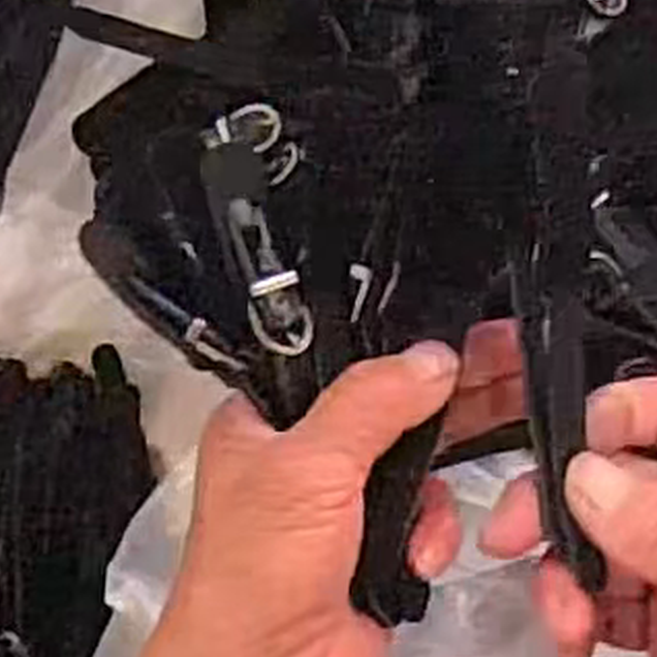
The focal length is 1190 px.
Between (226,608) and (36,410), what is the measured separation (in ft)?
0.638

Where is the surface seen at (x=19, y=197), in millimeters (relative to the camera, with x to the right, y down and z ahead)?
(-114, -49, 454)

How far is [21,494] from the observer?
457 mm

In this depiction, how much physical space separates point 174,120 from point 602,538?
0.210 meters

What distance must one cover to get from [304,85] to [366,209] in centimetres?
4.8

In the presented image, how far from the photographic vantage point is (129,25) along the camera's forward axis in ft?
1.449

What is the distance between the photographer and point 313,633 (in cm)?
29.0

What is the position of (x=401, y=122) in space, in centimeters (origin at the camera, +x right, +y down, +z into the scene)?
(2.6, -7.2, 41.1)

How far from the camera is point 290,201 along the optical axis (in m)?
0.413

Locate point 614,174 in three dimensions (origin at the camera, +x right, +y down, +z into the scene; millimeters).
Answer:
(101, -54, 412)

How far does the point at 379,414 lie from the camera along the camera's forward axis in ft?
0.985

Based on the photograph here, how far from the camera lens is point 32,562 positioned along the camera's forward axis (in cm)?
45.8

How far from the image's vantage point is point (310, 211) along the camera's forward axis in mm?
414

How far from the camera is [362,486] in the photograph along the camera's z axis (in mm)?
298

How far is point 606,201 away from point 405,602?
0.169m

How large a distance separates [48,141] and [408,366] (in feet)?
0.663

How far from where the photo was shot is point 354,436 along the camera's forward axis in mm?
296
